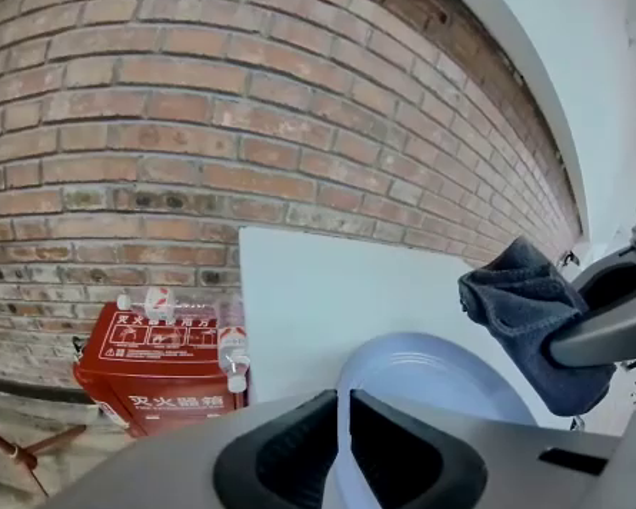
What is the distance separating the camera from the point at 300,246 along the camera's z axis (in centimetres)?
46.2

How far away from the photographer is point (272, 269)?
352 millimetres

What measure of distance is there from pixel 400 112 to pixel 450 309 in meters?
0.470

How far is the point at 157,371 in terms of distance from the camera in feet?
1.122

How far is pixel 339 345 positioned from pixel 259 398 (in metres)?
0.116

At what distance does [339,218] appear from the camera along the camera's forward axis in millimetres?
543

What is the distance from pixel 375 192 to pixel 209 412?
27.57 inches

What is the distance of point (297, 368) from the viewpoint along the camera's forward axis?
0.201 meters

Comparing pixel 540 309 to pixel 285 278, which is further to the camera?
pixel 285 278

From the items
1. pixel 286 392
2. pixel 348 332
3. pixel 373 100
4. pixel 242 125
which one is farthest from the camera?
pixel 373 100

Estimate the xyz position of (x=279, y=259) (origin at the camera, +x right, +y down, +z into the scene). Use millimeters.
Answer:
(-70, 8, 390)

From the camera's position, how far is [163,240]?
428 millimetres

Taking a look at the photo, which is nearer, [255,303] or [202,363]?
[255,303]

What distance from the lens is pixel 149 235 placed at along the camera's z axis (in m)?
0.411

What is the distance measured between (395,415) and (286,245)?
0.404m

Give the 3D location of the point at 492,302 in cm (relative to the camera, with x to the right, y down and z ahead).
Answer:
(10.0, 2.5, 9.9)

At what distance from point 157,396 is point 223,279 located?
1.025ft

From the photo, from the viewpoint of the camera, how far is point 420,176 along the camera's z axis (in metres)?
0.555

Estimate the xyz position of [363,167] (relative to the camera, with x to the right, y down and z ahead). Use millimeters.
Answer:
(105, -208, 496)

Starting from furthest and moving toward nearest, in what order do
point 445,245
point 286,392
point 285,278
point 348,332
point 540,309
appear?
point 445,245
point 285,278
point 348,332
point 286,392
point 540,309

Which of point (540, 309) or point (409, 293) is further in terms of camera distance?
point (409, 293)

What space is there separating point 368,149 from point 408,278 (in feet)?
1.035

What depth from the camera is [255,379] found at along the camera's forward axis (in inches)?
6.96
